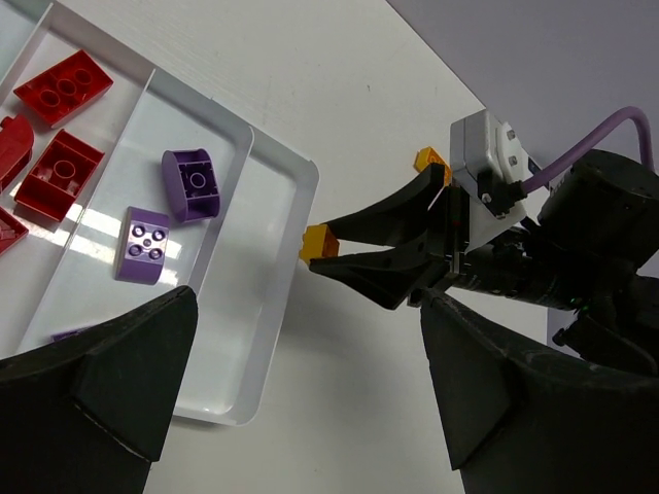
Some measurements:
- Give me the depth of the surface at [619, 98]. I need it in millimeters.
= 701
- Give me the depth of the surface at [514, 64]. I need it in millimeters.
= 684
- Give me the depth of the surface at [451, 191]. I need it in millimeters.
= 284
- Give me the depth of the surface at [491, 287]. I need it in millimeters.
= 301
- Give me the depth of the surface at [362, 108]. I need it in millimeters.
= 555
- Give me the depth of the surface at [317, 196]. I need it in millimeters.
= 485
